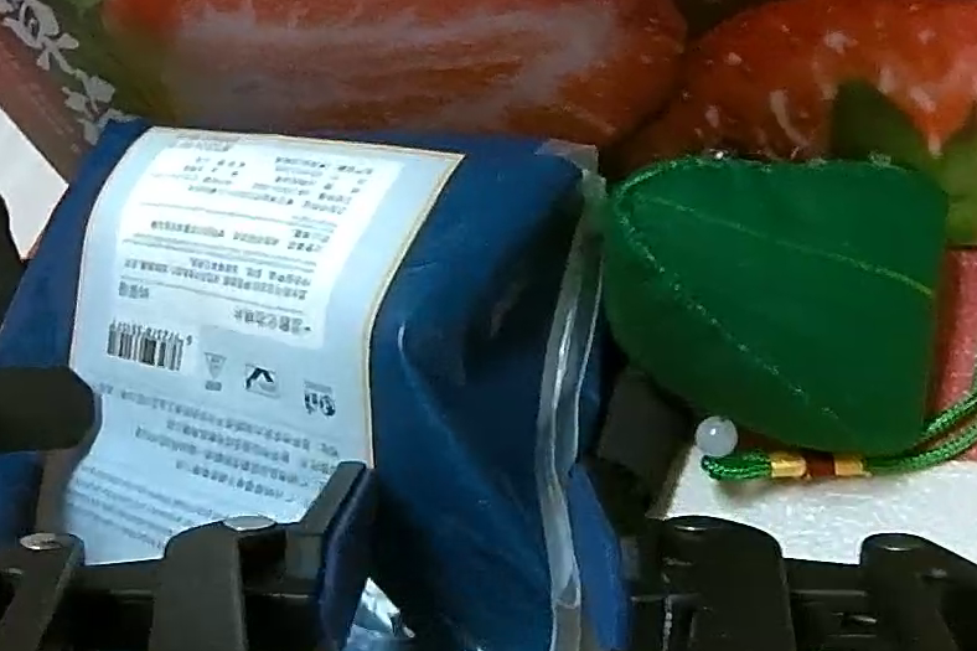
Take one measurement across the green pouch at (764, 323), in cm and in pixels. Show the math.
Real span ≈ 4.9 cm
Edge pixels: (755, 431), (779, 161)
Span in the image = √((779 − 755)² + (431 − 161)²) = 271 px
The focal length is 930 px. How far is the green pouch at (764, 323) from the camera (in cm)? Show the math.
Distance from the camera = focal length × real span ÷ span in the image = 930 × 4.9 ÷ 271 = 16.8 cm
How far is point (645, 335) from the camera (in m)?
0.161
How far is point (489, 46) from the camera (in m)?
0.189
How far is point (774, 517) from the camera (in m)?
0.167
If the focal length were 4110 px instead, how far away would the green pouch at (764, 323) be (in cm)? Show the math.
Distance from the camera = focal length × real span ÷ span in the image = 4110 × 4.9 ÷ 271 = 74.3 cm
